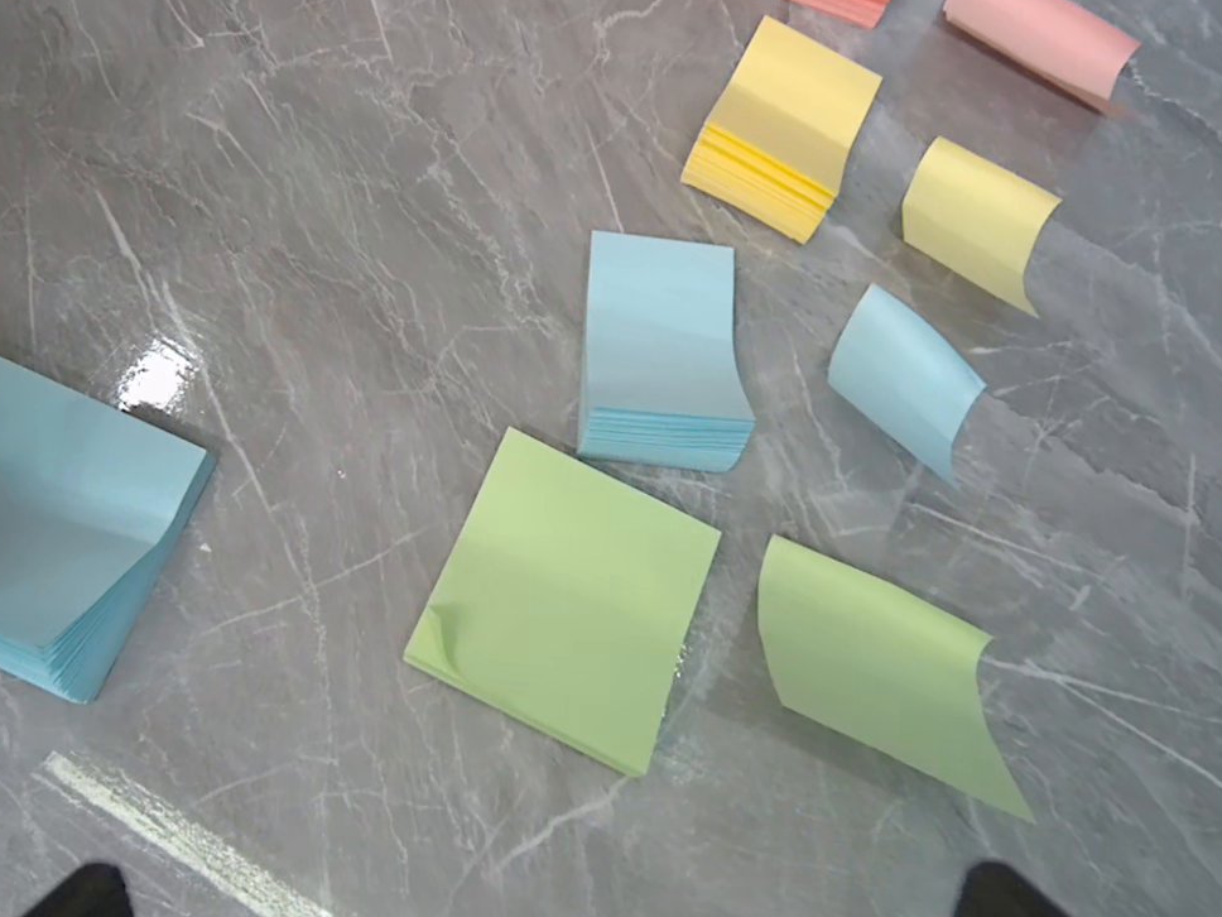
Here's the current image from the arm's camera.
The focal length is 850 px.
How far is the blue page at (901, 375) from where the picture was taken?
30.0 centimetres
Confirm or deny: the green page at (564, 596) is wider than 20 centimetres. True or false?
false
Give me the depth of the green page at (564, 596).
26.2 centimetres
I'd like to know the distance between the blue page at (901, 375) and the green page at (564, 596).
14.2 centimetres
